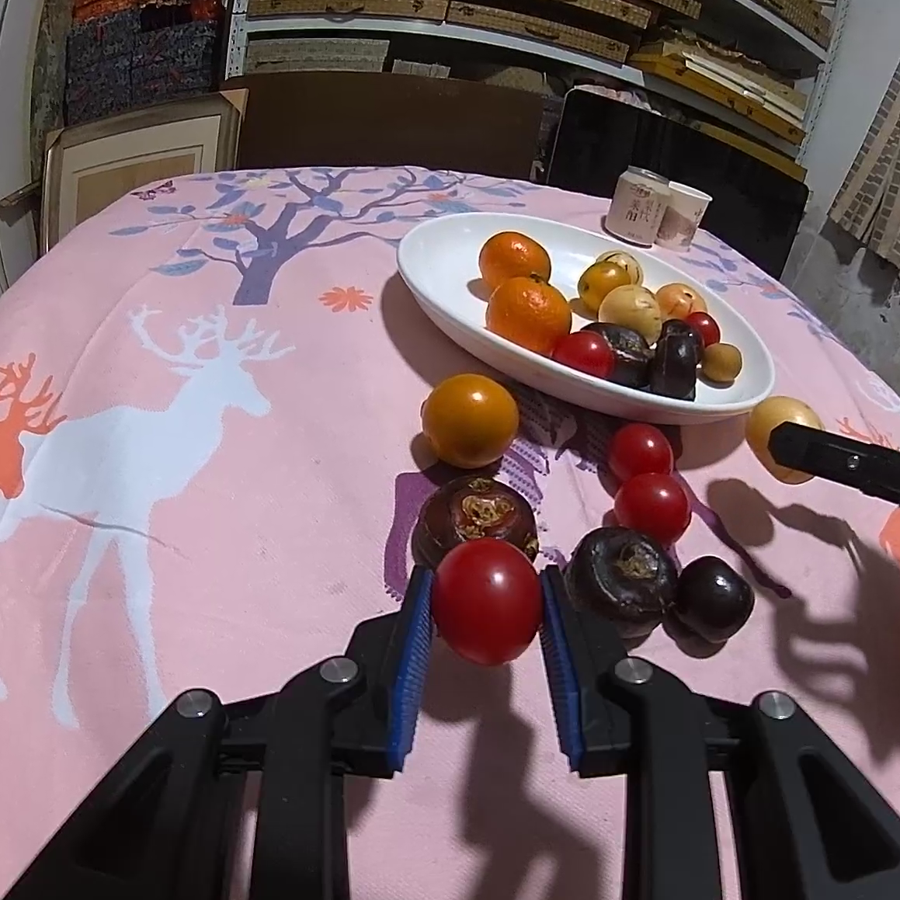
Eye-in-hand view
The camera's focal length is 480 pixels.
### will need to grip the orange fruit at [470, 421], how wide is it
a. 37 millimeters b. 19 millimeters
a. 37 millimeters

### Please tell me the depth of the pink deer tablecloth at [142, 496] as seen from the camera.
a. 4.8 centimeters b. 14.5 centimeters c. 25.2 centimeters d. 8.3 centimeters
b. 14.5 centimeters

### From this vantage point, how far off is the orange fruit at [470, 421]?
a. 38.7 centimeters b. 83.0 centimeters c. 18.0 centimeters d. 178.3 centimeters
c. 18.0 centimeters

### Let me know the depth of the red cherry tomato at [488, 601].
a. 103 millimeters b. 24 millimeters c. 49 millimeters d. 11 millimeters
a. 103 millimeters

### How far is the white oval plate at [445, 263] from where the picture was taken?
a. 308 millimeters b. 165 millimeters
a. 308 millimeters

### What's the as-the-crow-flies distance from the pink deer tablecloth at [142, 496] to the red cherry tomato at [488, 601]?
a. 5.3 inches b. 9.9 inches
a. 5.3 inches

